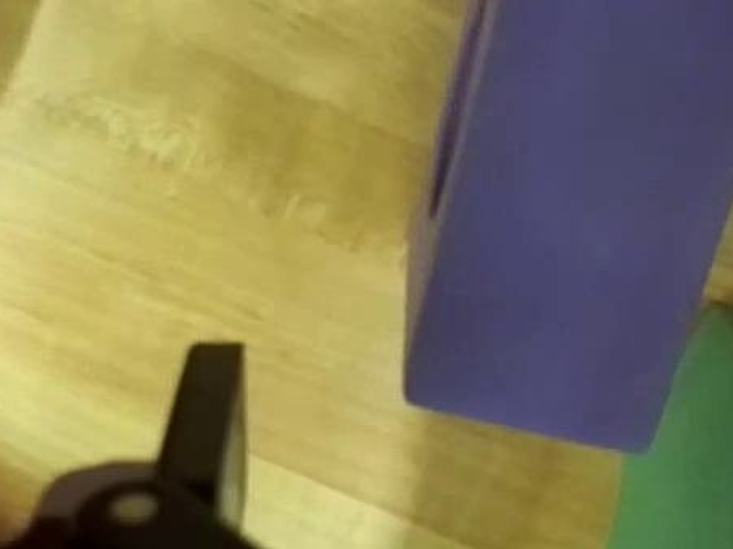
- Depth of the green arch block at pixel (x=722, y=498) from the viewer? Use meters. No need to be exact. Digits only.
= 0.20
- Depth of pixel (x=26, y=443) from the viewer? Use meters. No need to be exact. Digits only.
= 0.26
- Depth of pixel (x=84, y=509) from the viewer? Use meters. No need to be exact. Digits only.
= 0.11
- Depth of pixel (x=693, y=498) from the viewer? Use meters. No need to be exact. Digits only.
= 0.21
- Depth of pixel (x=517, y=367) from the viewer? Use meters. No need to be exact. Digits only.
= 0.17
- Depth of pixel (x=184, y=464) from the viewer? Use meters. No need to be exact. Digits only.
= 0.12
